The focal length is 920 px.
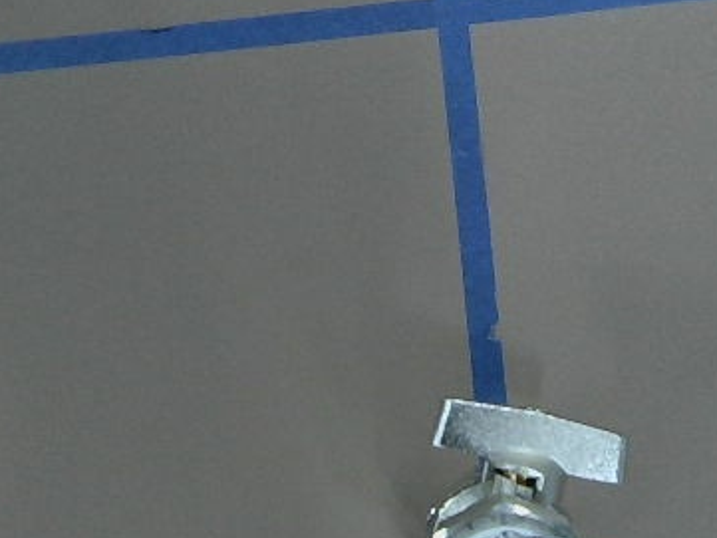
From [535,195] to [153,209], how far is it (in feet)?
0.395

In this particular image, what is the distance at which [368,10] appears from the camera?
29.0 cm

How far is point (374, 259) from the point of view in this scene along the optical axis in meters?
0.289

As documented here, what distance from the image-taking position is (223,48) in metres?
0.296

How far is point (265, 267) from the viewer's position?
293 millimetres

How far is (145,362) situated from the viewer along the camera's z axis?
297mm

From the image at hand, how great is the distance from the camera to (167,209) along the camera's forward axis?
0.297 m

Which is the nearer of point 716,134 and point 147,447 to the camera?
point 716,134

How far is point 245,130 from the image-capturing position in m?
0.294

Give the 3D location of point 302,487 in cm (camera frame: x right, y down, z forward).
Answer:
(-1.7, 6.7, 29.0)

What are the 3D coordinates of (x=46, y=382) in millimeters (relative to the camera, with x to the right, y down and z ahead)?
(-96, 35, 301)

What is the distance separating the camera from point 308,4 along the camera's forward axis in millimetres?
292

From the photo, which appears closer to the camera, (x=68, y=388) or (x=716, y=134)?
(x=716, y=134)

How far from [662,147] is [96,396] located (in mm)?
193

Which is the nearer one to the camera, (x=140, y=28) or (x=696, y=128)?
(x=696, y=128)

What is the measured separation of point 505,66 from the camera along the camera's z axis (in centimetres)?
28.4

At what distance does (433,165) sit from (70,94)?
11.9cm

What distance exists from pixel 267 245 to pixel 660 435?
0.444 ft

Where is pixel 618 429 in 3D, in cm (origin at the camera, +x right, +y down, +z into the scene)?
(8.0, 4.9, 27.8)

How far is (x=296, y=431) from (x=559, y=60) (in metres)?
0.142

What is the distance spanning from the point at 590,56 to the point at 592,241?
0.059 m
